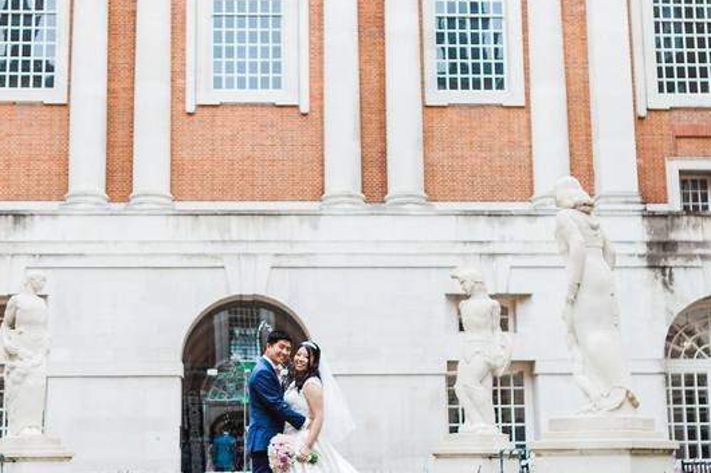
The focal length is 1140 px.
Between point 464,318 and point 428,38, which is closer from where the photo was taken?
point 464,318

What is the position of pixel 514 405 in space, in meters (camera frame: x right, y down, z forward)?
(3.53, 3.78, 25.63)

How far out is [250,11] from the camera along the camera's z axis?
27.2m

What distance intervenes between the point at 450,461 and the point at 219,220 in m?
8.98

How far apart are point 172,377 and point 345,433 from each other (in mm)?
14210

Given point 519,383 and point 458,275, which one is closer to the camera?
point 458,275

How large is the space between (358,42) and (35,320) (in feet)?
39.8

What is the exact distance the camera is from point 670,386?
1033 inches

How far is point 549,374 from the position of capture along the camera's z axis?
82.6 feet

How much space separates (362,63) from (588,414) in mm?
15587

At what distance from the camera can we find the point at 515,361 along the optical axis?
82.9 feet

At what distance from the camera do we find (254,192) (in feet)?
86.3

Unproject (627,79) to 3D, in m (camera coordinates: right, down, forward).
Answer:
(6.32, -3.66, 27.21)

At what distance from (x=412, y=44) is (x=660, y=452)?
51.9ft

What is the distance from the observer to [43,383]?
1791cm

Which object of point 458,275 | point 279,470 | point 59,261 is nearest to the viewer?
point 279,470

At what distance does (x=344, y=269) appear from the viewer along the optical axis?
24.9 metres

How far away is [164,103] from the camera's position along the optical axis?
84.5ft

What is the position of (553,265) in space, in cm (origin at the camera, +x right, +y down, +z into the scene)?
(435, 66, 2552)

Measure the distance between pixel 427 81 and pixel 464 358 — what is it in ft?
34.9

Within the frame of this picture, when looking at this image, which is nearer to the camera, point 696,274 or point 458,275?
point 458,275

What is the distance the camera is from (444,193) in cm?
2694

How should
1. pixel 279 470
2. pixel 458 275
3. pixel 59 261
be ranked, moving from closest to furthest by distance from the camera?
pixel 279 470 → pixel 458 275 → pixel 59 261
